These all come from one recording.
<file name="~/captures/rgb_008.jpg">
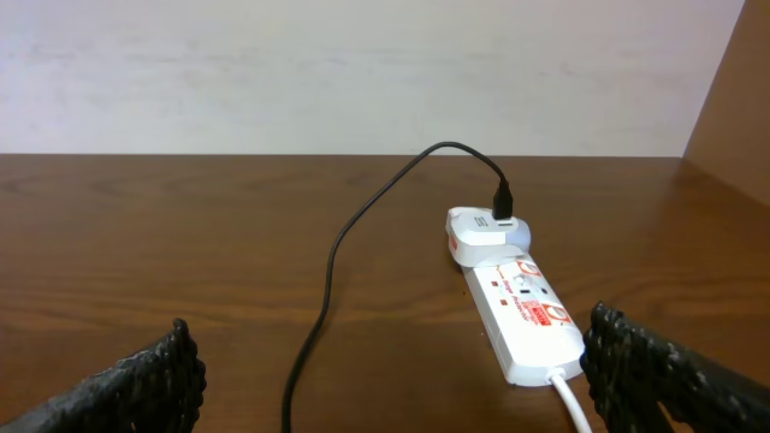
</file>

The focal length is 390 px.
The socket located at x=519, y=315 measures 6 cm across.
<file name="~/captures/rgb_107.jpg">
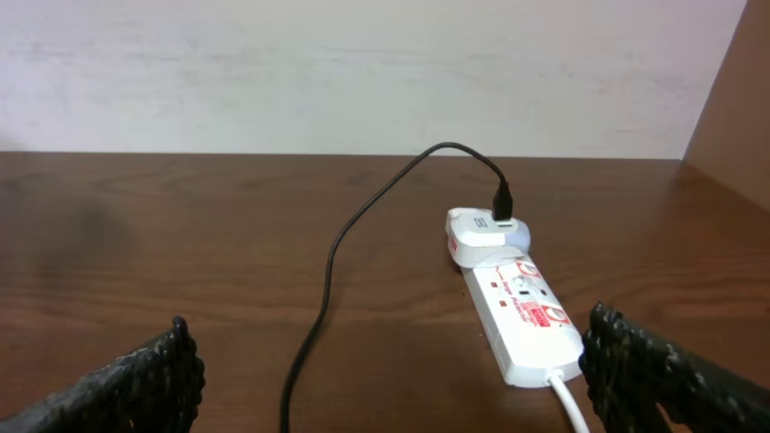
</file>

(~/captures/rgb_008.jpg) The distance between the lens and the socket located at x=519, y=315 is 30 cm.
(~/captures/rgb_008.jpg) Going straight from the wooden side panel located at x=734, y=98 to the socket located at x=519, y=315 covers 54 cm.
